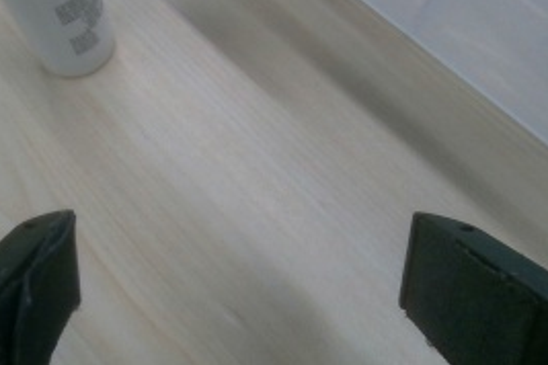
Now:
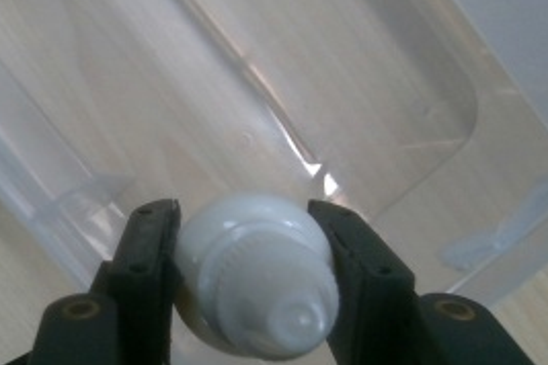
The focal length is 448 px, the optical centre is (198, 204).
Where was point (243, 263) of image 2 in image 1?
moved
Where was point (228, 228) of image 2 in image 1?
moved
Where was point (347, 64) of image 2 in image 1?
out of view
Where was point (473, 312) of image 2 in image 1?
on the gripper
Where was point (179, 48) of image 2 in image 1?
out of view
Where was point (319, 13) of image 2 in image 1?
out of view
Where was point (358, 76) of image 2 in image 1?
out of view
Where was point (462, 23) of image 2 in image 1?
out of view
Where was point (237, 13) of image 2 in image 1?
out of view
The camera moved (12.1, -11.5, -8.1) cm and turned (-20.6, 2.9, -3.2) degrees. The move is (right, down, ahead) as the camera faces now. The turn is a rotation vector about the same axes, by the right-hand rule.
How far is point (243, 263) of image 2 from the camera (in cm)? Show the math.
Same point in image 1: it moved, so can't triangulate
Depth ≈ 7.5 cm
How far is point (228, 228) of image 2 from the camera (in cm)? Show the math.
Same point in image 1: it moved, so can't triangulate
Depth ≈ 8.4 cm
